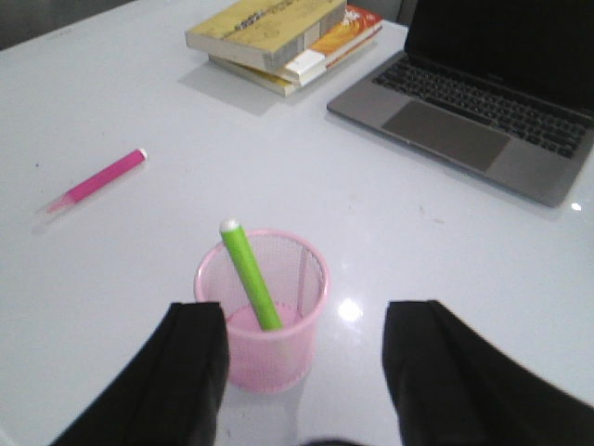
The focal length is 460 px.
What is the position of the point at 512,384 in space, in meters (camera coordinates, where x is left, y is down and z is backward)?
(-0.037, 0.029, -0.078)

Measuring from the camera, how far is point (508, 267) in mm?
435

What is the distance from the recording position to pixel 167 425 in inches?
2.94

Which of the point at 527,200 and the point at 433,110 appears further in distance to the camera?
the point at 433,110

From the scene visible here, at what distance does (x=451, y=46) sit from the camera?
66.4 centimetres

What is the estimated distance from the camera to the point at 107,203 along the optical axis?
18.87 inches

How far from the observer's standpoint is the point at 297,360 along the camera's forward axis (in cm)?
32.3

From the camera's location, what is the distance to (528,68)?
2.028 feet

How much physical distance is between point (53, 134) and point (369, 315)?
1.412 feet

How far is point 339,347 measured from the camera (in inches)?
14.69

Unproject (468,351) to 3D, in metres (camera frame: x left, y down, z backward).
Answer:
(-0.033, 0.027, -0.088)

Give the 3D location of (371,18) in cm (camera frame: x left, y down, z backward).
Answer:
(-12.1, -30.2, -71.7)

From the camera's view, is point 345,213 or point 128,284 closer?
point 128,284

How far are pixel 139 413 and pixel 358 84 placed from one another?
1.993 feet

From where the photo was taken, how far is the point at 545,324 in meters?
0.395

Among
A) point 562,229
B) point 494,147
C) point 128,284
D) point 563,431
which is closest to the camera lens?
point 563,431

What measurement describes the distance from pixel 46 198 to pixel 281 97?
316mm

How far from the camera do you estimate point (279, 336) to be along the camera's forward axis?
272 millimetres

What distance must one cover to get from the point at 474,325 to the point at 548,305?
7.4 cm

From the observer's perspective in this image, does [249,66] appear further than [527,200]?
Yes

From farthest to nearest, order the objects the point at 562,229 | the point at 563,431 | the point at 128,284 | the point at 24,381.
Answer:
1. the point at 562,229
2. the point at 128,284
3. the point at 24,381
4. the point at 563,431

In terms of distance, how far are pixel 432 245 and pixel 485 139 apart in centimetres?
18.4
